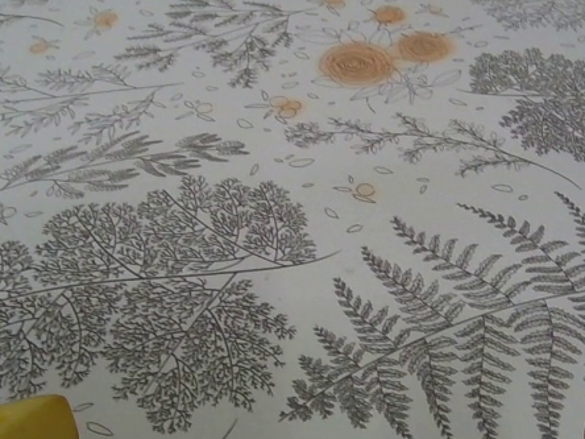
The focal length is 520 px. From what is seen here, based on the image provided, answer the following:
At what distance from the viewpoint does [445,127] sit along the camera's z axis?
0.790 feet

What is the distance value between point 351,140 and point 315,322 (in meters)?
0.10

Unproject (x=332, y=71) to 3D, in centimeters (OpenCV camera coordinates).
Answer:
(2.2, -7.8, 27.2)

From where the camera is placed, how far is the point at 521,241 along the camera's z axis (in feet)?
0.64

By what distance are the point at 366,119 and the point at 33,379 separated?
17.3 cm

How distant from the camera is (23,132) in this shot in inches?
9.84

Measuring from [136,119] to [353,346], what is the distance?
15.5 centimetres

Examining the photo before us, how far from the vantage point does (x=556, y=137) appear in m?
0.23

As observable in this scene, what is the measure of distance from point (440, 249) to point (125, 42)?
214 millimetres

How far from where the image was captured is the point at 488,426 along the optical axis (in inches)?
6.01

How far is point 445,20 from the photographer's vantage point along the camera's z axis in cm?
30.3

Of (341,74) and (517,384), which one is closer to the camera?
(517,384)

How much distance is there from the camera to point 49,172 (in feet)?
0.76

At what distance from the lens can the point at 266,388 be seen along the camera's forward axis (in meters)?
0.16

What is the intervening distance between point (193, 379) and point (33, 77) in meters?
0.20

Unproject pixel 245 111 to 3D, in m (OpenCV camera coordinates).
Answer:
(-0.023, -0.053, 0.254)

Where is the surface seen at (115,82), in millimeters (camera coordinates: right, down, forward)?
(-92, -71, 273)

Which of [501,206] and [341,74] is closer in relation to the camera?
[501,206]

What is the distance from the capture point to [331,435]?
0.15m

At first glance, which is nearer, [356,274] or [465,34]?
[356,274]

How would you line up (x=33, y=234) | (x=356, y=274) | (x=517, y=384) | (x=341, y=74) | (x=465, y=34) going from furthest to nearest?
(x=465, y=34) → (x=341, y=74) → (x=33, y=234) → (x=356, y=274) → (x=517, y=384)

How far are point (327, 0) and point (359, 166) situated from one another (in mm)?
149

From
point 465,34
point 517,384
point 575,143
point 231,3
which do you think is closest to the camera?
point 517,384
